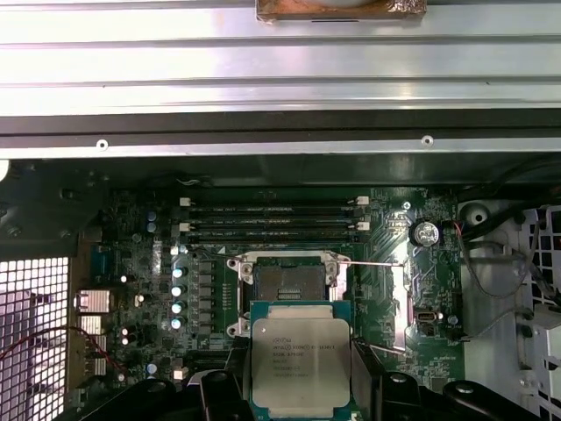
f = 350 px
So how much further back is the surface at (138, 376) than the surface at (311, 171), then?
The depth gap between the surface at (311, 171) and the farther surface at (138, 376) is 3.9 cm.

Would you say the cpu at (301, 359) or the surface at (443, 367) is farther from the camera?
Comparing the cpu at (301, 359) with the surface at (443, 367), the object at greater depth is the surface at (443, 367).

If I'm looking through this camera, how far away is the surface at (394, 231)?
The camera sees the surface at (394, 231) at a depth of 29.0 cm.

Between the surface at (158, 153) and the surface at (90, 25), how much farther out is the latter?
Along the optical axis, the surface at (90, 25) is offset behind the surface at (158, 153) by 18.0 cm.

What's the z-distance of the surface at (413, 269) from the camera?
The surface at (413, 269) has a depth from the camera of 28.8 cm.

